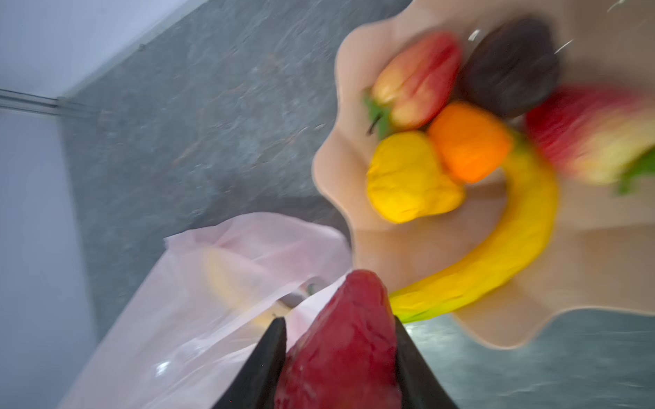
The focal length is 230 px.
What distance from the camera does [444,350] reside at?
0.239m

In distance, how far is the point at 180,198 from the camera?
15.79 inches

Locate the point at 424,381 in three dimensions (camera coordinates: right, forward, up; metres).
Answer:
(0.026, 0.063, -0.044)

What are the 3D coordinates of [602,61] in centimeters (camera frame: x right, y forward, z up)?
(18.5, 15.0, 9.0)

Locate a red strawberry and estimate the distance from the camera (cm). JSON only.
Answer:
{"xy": [342, 368], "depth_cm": 7.2}

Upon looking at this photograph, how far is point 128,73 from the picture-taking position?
432mm

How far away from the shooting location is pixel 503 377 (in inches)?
8.63

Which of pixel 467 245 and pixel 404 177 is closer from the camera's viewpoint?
pixel 404 177

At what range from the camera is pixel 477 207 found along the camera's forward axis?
0.204 meters

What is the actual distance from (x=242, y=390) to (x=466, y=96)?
0.205 meters

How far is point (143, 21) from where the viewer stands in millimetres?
393

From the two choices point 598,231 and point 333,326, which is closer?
point 333,326

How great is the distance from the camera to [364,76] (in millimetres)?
199

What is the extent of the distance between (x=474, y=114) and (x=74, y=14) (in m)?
0.582

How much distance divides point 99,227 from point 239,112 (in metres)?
0.478

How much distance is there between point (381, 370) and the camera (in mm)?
74

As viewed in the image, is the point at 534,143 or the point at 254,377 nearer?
the point at 254,377

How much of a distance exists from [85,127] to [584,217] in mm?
825
